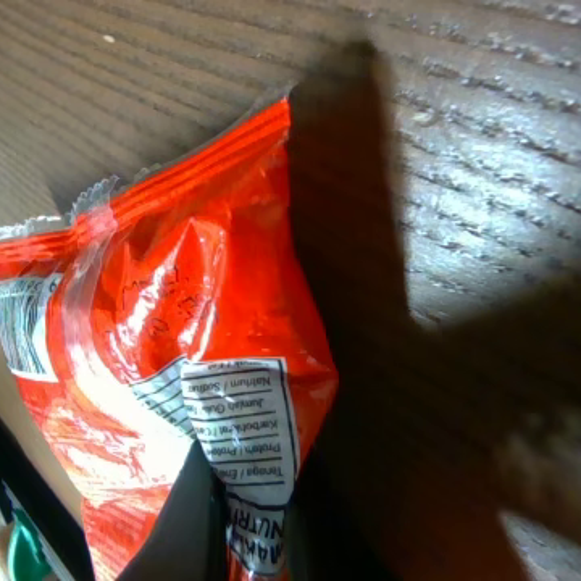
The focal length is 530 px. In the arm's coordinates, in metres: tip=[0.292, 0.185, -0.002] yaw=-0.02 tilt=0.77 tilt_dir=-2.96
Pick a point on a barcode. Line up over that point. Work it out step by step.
Barcode: pixel (20, 296)
Going straight down, the gripper lands at: (296, 433)
Error right in the picture ≈ -0.064 m
Error up in the picture ≈ 0.014 m
Picture right, in the arm's axes = (cos(yaw), sin(yaw)) = (cos(-0.02), sin(-0.02)) = (1.000, -0.020)
Picture up, in the arm's axes = (-sin(yaw), cos(yaw)) = (0.020, 1.000)
Move = error right × picture right + error up × picture up = -0.064 × (1.000, -0.020) + 0.014 × (0.020, 1.000) = (-0.064, 0.015) m
New position = tip + move = (0.292, 0.185) + (-0.064, 0.015) = (0.228, 0.200) m
Distance to move = √((-0.064)² + 0.015²) = 0.066 m
Lined up already (within 0.02 m)? 0.066 ≥ 0.02, so no
